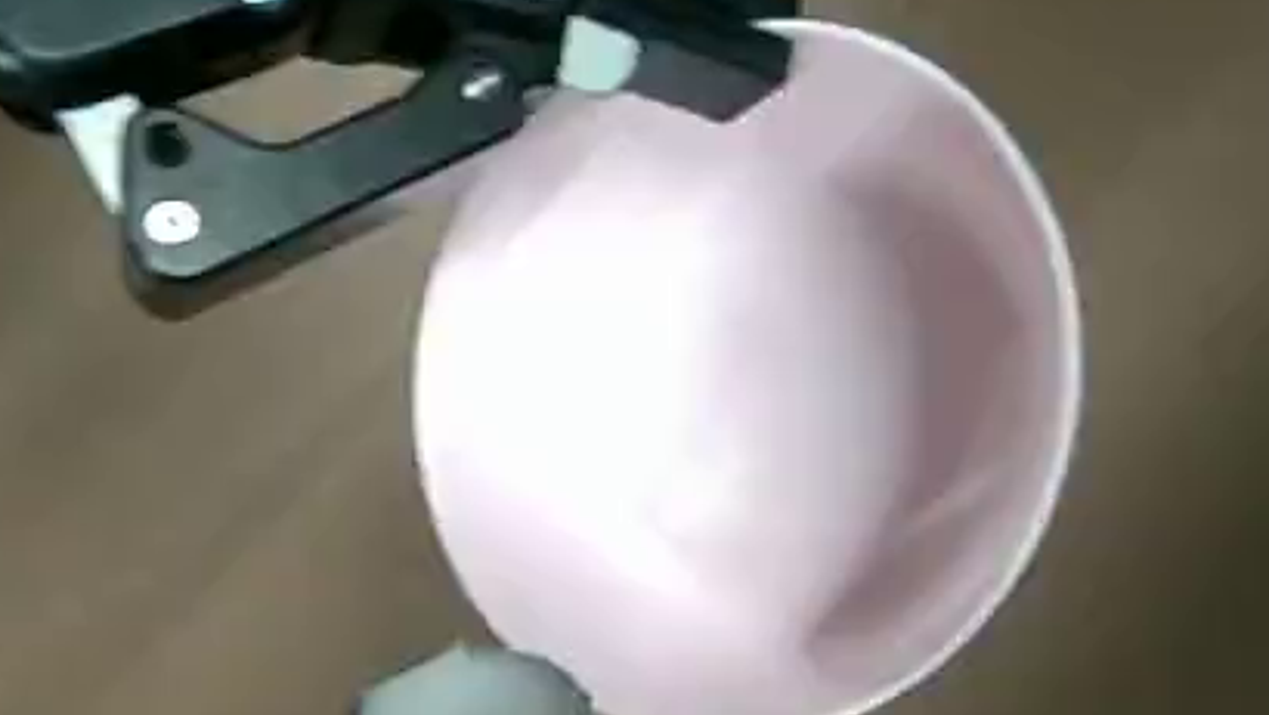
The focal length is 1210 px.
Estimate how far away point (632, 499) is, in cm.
24.8
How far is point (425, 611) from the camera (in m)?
0.427
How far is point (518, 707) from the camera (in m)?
0.132
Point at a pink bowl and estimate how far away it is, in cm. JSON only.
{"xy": [750, 379], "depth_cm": 24.4}
